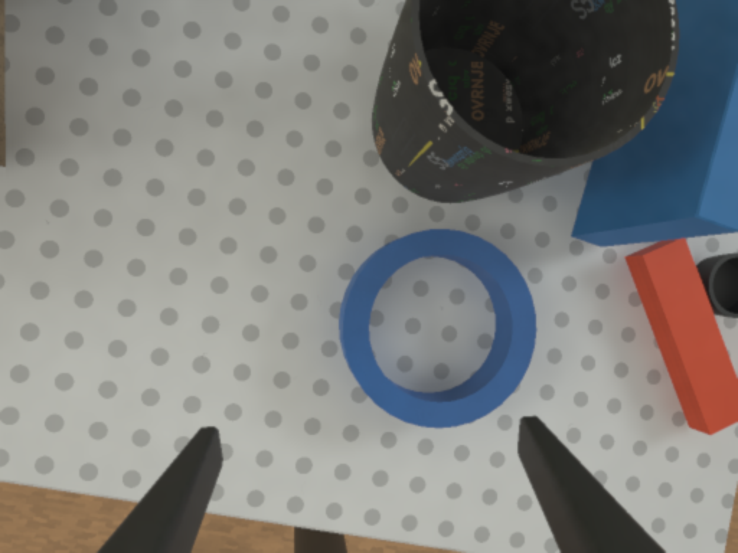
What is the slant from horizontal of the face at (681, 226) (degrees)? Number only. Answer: 89
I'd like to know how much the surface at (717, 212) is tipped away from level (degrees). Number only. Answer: 0
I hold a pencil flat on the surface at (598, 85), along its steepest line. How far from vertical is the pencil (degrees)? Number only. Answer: 1
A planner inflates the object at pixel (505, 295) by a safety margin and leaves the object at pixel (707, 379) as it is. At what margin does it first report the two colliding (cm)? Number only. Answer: 7.2
